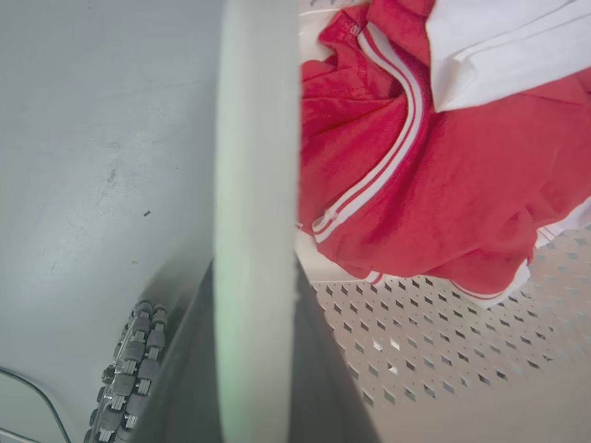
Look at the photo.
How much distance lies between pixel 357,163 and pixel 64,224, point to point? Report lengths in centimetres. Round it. 30 cm
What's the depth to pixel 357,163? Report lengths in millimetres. 214 mm
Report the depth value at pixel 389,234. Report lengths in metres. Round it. 0.22 m
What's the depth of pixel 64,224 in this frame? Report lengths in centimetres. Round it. 29 cm
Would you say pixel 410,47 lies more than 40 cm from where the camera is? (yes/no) No
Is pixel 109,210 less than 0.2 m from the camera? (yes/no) No
